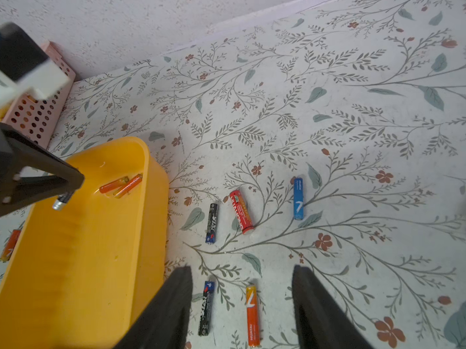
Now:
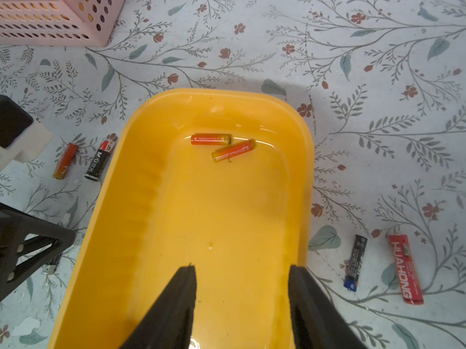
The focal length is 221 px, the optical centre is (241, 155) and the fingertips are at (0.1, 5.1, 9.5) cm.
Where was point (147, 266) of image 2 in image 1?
[70, 297]
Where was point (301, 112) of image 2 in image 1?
[174, 143]
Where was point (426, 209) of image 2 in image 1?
[253, 170]
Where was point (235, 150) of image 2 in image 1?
[128, 184]
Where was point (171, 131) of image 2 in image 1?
[87, 189]
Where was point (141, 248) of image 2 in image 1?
[65, 283]
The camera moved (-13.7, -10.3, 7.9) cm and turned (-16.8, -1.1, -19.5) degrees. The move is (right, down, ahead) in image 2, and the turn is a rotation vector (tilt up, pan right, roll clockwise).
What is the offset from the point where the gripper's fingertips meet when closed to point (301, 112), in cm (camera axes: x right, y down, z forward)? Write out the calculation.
In image 1: (174, 143)
Lens distortion: small
With the camera's turn undone = (174, 143) rotated by (16.8, 1.1, 19.5) degrees = (193, 53)
Disparity in x = 193 - 301 = -108 px
Pixels from centre = 193 - 241 = -48 px
Depth = (focal length * move right - pixels from centre * move ahead) / disparity = (221 * (-13.7) - (-48) * 7.9) / (-108) = (-3027.7 - (-379.2)) / (-108) = -2648.5 / (-108) = 24.5 cm
Right of the camera ≈ 6.7 cm
Down from the camera ≈ -4.4 cm
From the fingertips = (right, down, depth) - fingertips = (6.7, -4.4, 24.5) - (0.1, 5.1, 9.5) = (6.6, -9.5, 15.0) cm
Between the fingers? no
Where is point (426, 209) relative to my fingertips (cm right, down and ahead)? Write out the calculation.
In image 1: (253, 170)
Lens distortion: small
With the camera's turn undone = (253, 170) rotated by (16.8, 1.1, 19.5) degrees = (263, 110)
Disparity in x = 263 - 426 = -163 px
Pixels from centre = 263 - 241 = 22 px
Depth = (focal length * move right - pixels from centre * move ahead) / disparity = (221 * (-13.7) - 22 * 7.9) / (-163) = (-3027.7 - 173.8) / (-163) = -3201.5 / (-163) = 19.6 cm
Right of the camera ≈ 16.4 cm
Down from the camera ≈ 4.5 cm
From the fingertips = (right, down, depth) - fingertips = (16.4, 4.5, 19.6) - (0.1, 5.1, 9.5) = (16.3, -0.6, 10.1) cm
Between the fingers? no
